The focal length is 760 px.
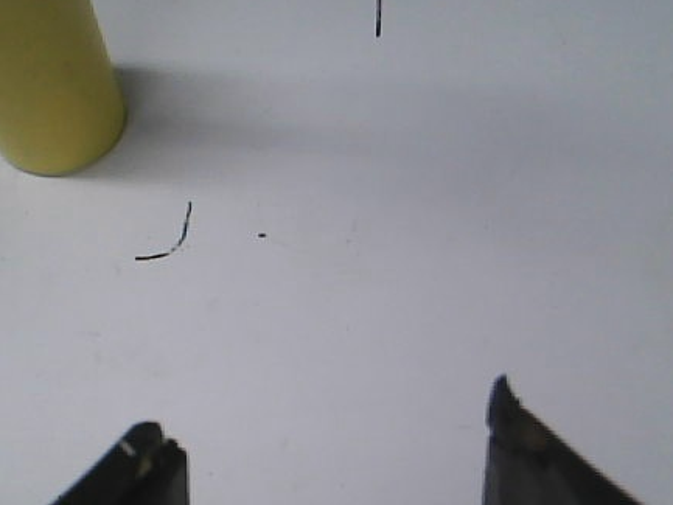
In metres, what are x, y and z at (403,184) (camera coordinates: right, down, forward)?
(0.032, -0.032, 0.364)

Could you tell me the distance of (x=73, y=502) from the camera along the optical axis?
86mm

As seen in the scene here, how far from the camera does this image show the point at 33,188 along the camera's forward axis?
1.151 ft

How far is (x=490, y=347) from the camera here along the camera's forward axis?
1.084 ft

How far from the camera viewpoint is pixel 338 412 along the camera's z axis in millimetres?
315

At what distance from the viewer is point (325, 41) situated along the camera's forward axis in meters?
0.40

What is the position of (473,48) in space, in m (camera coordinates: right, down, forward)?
(0.070, -0.105, 0.400)

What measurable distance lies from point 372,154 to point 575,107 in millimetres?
106

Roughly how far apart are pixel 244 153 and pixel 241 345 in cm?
9.7

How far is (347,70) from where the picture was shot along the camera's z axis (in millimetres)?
390

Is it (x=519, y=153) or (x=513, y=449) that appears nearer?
(x=513, y=449)

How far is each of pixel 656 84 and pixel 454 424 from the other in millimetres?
208

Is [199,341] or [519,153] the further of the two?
[519,153]

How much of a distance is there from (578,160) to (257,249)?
0.16 metres

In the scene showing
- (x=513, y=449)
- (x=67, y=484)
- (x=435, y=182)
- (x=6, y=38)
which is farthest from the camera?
(x=435, y=182)

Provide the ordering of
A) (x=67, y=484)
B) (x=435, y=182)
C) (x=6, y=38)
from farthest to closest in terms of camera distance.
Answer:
1. (x=435, y=182)
2. (x=67, y=484)
3. (x=6, y=38)

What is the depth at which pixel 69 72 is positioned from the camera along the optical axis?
11.94 inches

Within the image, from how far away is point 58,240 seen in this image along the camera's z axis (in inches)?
13.44

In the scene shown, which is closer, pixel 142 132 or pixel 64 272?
pixel 64 272

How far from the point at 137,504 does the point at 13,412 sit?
0.25 metres

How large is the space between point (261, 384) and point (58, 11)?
0.537 ft

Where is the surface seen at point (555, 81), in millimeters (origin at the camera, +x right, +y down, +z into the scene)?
(111, -86, 393)

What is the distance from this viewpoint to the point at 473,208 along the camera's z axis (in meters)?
0.36
